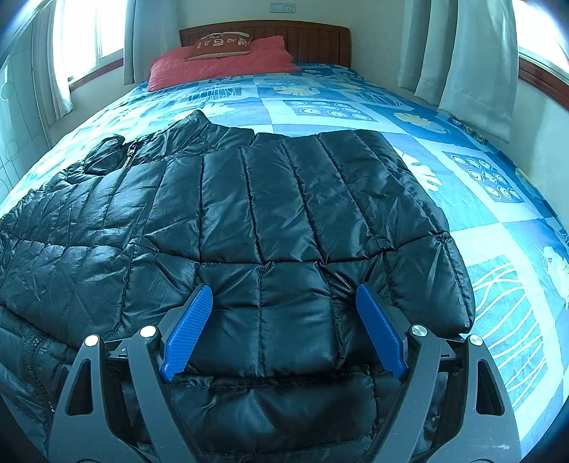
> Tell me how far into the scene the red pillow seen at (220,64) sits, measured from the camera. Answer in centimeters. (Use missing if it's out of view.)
Approximately 82.9 cm.
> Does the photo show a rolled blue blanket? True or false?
False
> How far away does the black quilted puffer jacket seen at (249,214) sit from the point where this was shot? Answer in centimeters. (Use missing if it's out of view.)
That's 14.3 cm.
